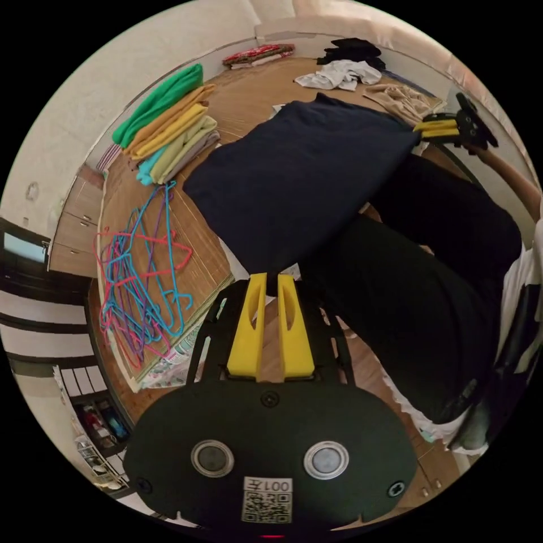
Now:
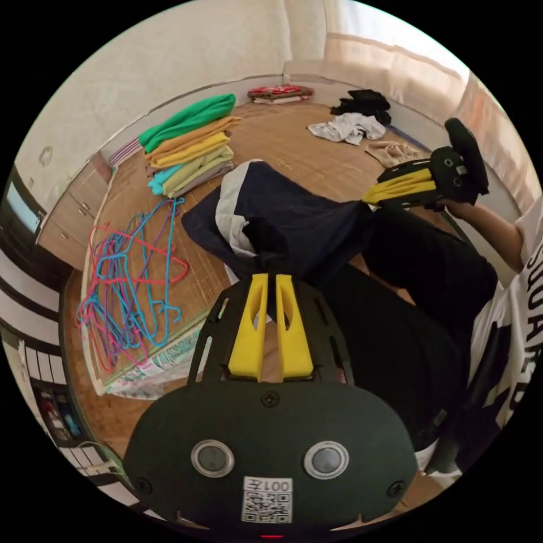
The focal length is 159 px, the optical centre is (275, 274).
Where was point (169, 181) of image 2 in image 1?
[155, 168]
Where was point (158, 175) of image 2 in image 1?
[142, 165]
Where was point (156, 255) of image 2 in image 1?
[159, 246]
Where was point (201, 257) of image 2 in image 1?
[202, 237]
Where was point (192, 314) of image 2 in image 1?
[203, 297]
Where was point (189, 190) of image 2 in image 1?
[178, 171]
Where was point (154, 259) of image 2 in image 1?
[158, 250]
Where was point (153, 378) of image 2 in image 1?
[181, 365]
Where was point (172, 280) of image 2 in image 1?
[178, 267]
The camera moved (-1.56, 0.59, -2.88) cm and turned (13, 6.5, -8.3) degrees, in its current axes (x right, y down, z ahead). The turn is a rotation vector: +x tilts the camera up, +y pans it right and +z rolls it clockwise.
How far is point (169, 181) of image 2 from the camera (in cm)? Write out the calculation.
Same point in image 1: (155, 168)
Lens distortion: too large to triangulate
Depth: about 37.3 cm
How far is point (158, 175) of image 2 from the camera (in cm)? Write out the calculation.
Same point in image 1: (142, 165)
Lens distortion: too large to triangulate
Depth: about 34.5 cm
